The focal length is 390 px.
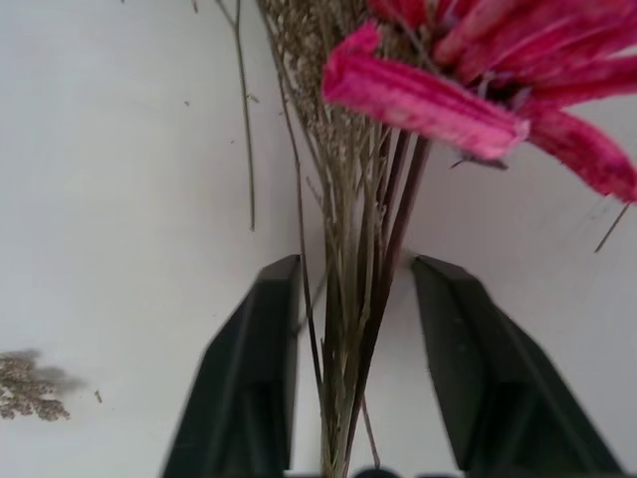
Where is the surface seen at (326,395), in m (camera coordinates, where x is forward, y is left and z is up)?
(0.102, -0.002, -0.040)

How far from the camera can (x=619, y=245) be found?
0.101 meters

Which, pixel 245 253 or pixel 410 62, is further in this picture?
pixel 245 253

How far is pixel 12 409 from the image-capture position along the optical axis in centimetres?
14.1

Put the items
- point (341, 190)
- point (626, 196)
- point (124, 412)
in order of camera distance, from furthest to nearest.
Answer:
1. point (124, 412)
2. point (341, 190)
3. point (626, 196)

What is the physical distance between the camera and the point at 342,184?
0.090 metres

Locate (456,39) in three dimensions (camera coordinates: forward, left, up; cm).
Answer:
(6.8, -2.4, 3.6)

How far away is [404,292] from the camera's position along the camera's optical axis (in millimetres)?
98

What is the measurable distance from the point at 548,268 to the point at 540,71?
0.055m

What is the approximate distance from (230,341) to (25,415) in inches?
4.79

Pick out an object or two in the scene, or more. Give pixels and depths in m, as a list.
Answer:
- pink-daisy bouquet [362, 328]: 0.096 m

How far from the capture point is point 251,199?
105 millimetres

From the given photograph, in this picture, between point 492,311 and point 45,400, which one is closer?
point 492,311

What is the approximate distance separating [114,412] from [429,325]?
0.375ft

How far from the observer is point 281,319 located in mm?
74

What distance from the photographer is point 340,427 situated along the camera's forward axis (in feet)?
0.331

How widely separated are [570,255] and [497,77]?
0.058m

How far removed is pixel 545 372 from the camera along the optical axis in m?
0.070
